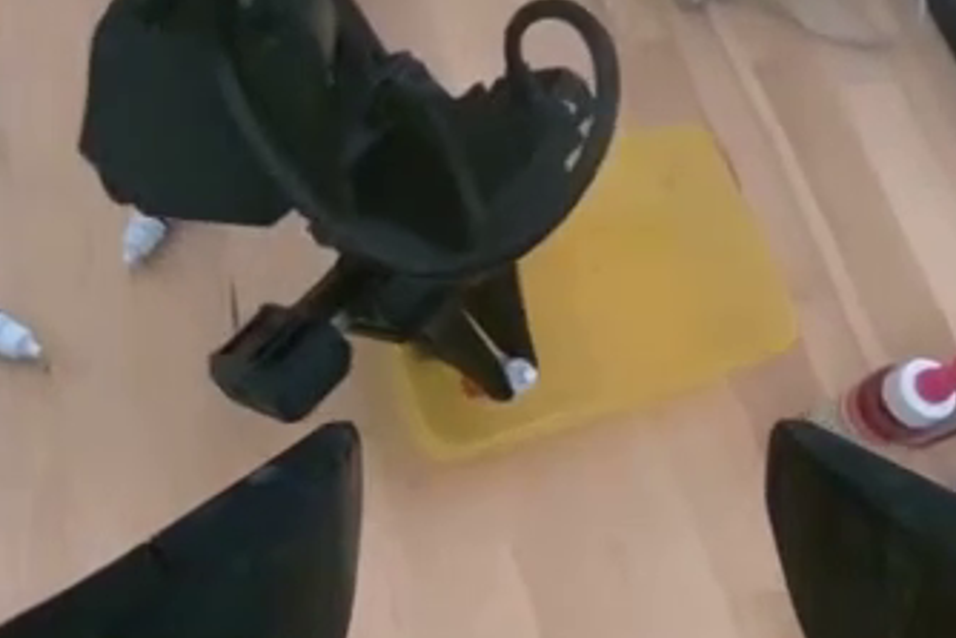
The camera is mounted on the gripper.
(1) left or right of the gripper, the yellow translucent tray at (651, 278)? Use a full sentence.
Solution: Compared with the jaws, the yellow translucent tray is off to the right.
(2) how far forward must the claw go to be level with the yellow translucent tray
Report lengths in metres. Use a full sentence.
Solution: In the gripper's forward direction, the gap from the tips to the yellow translucent tray measures 0.383 metres.
